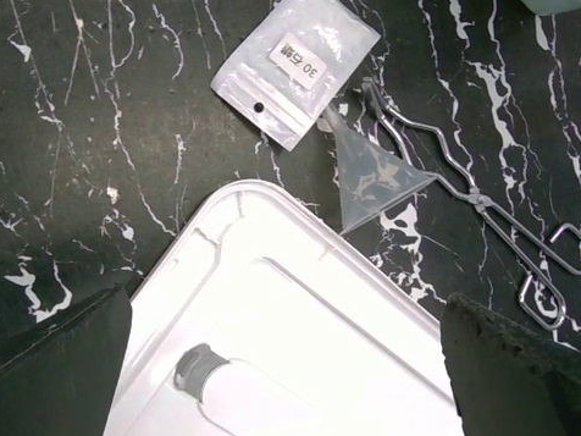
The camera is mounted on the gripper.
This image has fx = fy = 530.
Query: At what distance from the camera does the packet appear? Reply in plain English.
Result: The distance between the lens and the packet is 30.4cm.
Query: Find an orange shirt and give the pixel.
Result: This image doesn't seem to have an orange shirt in it.
